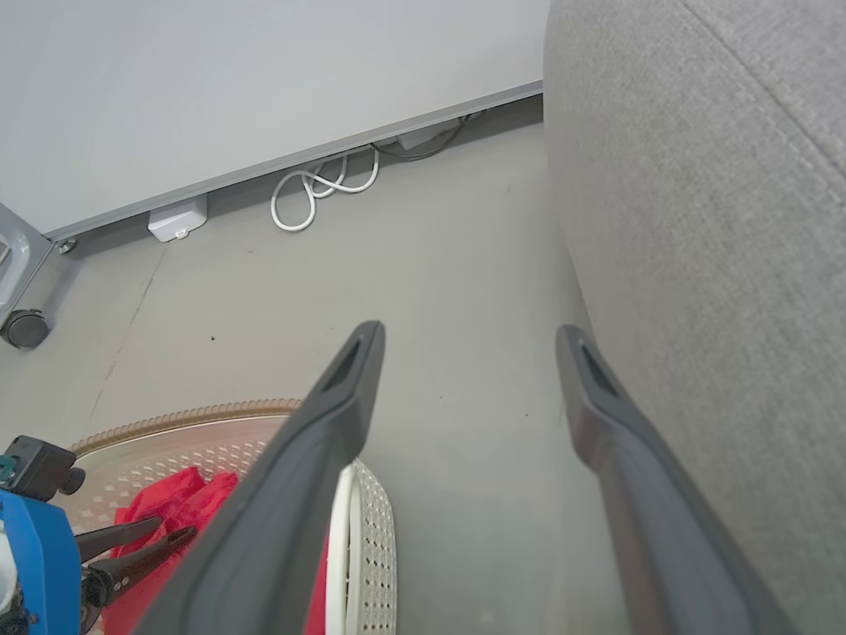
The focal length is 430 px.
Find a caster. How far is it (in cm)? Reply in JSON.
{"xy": [22, 328], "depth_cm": 65.1}
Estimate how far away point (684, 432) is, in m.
0.161
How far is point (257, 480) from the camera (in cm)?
6.6
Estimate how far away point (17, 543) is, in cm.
22.2
